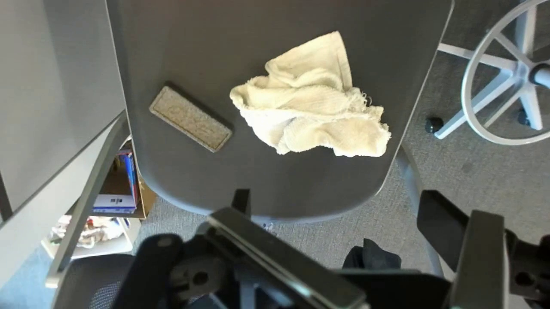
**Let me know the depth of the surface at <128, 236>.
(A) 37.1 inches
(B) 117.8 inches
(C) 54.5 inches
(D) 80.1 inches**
(C) 54.5 inches

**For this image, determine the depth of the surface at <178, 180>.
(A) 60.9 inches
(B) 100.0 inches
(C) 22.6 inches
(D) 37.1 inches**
(C) 22.6 inches

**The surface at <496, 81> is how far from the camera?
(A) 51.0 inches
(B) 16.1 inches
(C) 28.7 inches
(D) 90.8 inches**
(A) 51.0 inches

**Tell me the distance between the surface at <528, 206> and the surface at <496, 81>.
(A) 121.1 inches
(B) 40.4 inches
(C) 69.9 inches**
(B) 40.4 inches

